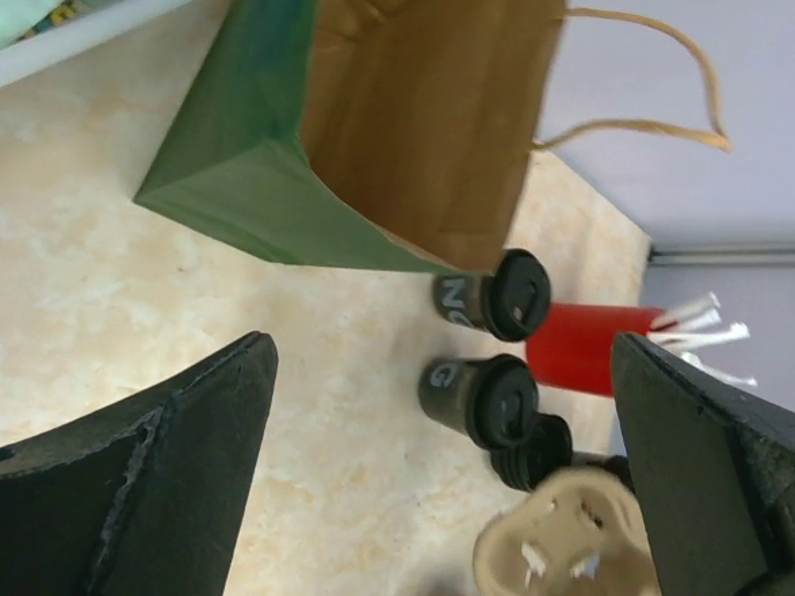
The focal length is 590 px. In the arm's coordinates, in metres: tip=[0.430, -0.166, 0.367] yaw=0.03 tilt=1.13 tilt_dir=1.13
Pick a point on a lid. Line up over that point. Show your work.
Lid: pixel (518, 287)
Where the gripper would land: (87, 322)
Error right in the picture ≈ 0.320 m
Error up in the picture ≈ 0.031 m
Picture right, in the arm's axes = (cos(yaw), sin(yaw)) = (cos(0.03), sin(0.03)) = (1.000, 0.030)
Picture up, in the arm's axes = (-sin(yaw), cos(yaw)) = (-0.030, 1.000)
Move = error right × picture right + error up × picture up = 0.320 × (1.000, 0.030) + 0.031 × (-0.030, 1.000) = (0.319, 0.041) m
Target = tip + move = (0.430, -0.166) + (0.319, 0.041) = (0.749, -0.125) m
Distance to move = √(0.319² + 0.041²) = 0.322 m
Already lined up (within 0.02 m)? 0.322 ≥ 0.02, so no
